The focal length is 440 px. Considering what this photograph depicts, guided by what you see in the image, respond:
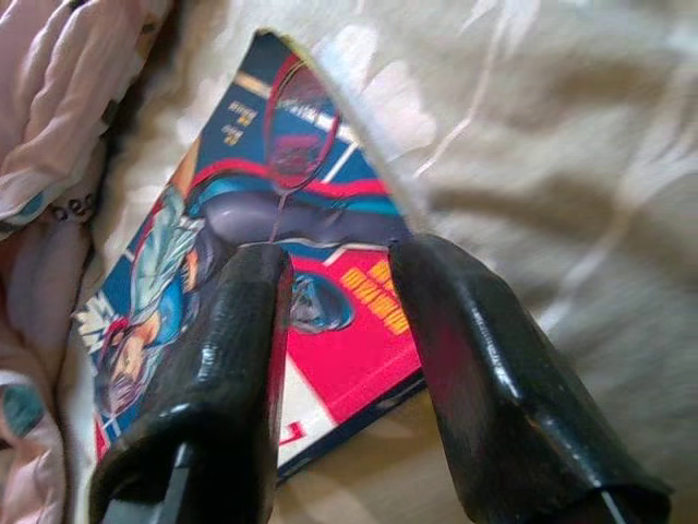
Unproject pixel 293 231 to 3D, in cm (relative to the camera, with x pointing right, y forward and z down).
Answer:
(-1.8, 15.1, -0.9)

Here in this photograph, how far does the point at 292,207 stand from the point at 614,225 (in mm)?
99

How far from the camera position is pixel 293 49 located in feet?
0.558

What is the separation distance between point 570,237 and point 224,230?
0.133 metres

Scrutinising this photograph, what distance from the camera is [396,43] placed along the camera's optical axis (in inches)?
5.84

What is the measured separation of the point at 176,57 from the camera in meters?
0.294

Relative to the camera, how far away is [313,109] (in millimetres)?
160

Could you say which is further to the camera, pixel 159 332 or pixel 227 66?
pixel 227 66

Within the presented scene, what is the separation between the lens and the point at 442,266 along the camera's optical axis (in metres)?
0.092

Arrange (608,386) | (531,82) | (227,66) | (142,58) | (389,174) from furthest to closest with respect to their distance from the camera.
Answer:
1. (142,58)
2. (227,66)
3. (389,174)
4. (531,82)
5. (608,386)

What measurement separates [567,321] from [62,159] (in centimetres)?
32.2

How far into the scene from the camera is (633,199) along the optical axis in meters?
0.089

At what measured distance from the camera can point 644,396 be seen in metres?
0.084

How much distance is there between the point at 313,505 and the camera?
129mm

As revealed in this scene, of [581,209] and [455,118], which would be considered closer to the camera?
[581,209]

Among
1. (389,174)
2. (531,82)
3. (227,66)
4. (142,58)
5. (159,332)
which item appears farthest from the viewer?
(142,58)

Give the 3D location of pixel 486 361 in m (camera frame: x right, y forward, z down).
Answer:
(0.021, 0.063, 0.015)

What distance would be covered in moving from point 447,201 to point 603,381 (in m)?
0.056

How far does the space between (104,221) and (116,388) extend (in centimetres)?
14.8

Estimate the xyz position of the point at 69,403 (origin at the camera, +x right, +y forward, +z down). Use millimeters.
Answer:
(-177, 279, 93)

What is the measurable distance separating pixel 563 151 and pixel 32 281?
1.135 ft

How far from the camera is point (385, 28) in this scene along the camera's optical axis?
15.5 cm

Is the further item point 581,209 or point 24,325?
point 24,325
